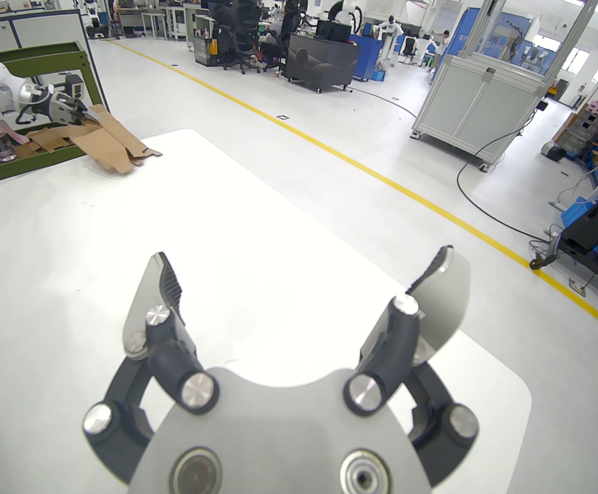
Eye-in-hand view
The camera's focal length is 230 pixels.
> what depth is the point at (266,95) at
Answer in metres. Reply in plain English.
Seen from the camera, the point at (266,95) lies at a depth of 3.055 m.
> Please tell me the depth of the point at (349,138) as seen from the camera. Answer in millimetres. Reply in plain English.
From the viewpoint of this photo, the point at (349,138) is 2407 mm away.
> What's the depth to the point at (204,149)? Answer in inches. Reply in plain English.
From where the picture was taken, the point at (204,149) is about 24.5 in away.
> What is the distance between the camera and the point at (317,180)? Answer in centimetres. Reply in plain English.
The point at (317,180) is at a depth of 174.3 cm.
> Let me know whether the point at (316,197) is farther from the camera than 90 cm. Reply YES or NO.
YES.
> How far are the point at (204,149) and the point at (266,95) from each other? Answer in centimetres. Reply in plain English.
From the point at (204,149) to the point at (266,95) it is 297.7 cm.
